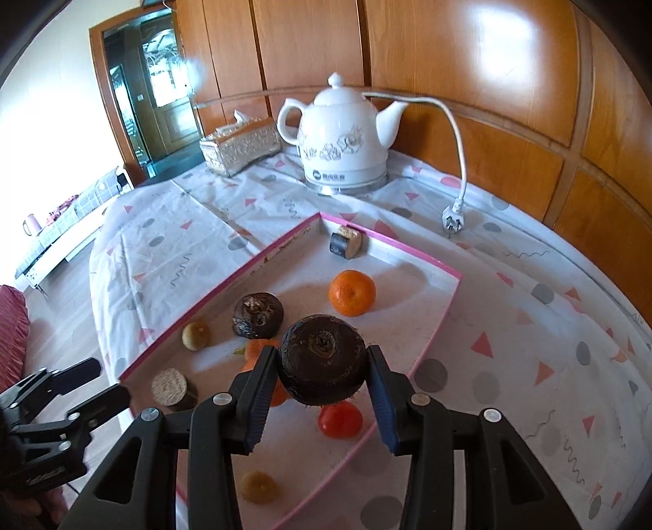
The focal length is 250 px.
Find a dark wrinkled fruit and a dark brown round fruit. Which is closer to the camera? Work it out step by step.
Dark wrinkled fruit: at (258, 315), depth ≈ 21.0 cm
Dark brown round fruit: at (323, 364), depth ≈ 10.2 cm
Comparison: 10.2 < 21.0
Answer: dark brown round fruit
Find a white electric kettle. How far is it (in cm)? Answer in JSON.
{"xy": [340, 143], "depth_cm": 31.9}
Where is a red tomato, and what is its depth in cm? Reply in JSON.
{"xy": [339, 420], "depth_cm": 14.8}
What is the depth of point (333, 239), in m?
0.263
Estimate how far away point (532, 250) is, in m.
0.255
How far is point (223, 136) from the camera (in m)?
0.451
